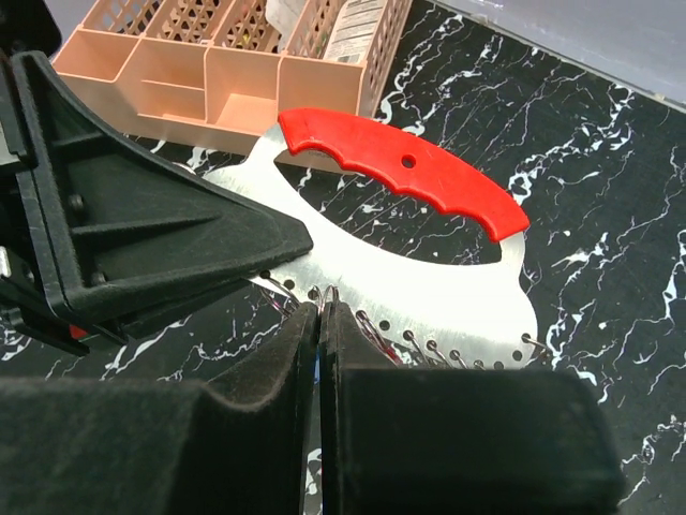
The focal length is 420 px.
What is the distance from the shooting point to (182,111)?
1.554 ft

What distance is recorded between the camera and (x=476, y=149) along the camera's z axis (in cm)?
44.4

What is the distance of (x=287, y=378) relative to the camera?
0.080 m

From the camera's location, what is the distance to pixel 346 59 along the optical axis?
456mm

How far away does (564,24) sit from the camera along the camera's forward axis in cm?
47.8

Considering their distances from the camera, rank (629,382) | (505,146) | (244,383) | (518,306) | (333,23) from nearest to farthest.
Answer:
(244,383)
(518,306)
(629,382)
(505,146)
(333,23)

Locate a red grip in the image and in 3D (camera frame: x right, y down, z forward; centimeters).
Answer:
[407,166], at (2.9, -4.3, 19.3)

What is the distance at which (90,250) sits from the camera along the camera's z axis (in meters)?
0.135

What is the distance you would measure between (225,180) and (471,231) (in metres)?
0.294

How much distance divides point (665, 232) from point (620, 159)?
0.086 m

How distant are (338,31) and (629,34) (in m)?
0.316

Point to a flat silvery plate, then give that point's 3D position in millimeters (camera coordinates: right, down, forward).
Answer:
[429,290], at (35, 12, 173)

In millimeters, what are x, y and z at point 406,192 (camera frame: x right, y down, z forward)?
(28, -30, 187)

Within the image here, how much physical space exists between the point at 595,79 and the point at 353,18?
11.15 inches

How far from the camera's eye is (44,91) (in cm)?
14.8

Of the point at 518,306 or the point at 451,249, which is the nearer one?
the point at 518,306

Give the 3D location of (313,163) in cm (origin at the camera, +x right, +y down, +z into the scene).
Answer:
(-3.2, -10.4, 44.7)

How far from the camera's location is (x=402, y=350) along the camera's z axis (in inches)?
6.84

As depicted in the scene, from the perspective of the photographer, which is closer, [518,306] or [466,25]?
[518,306]
